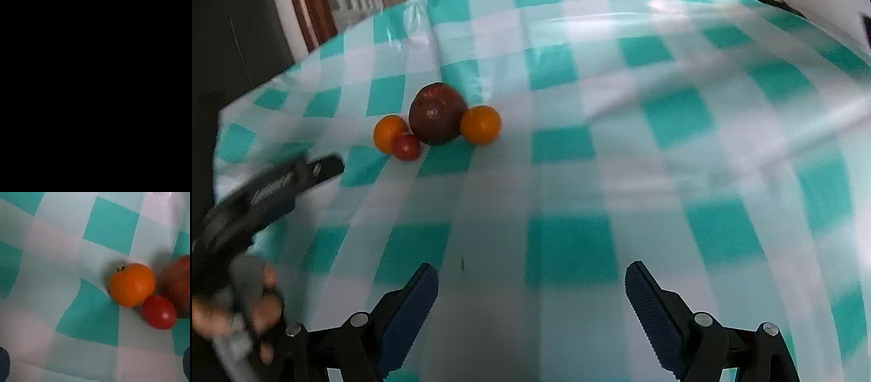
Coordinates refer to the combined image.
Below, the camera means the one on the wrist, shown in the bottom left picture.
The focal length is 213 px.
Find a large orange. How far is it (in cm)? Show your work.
Position in the image: (131, 284)
Endpoints: (112, 298), (152, 271)
Apparent span = √((152 - 112)² + (298 - 271)²) = 48 px
Actual span ≈ 4.7 cm
Distance = focal length × actual span / apparent span = 213 × 4.7 / 48 = 20.9 cm
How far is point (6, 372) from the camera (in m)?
0.100
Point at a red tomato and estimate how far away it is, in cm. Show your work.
Position in the image: (159, 311)
Endpoints: (150, 326), (168, 300)
Apparent span = √((168 - 150)² + (326 - 300)²) = 32 px
Actual span ≈ 2.9 cm
Distance = focal length × actual span / apparent span = 213 × 2.9 / 32 = 19.3 cm
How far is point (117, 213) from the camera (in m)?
0.235
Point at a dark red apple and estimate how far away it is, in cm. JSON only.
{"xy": [187, 285], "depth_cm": 19.4}
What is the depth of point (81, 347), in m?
0.170
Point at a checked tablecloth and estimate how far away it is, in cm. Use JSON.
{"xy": [63, 256], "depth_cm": 20.2}
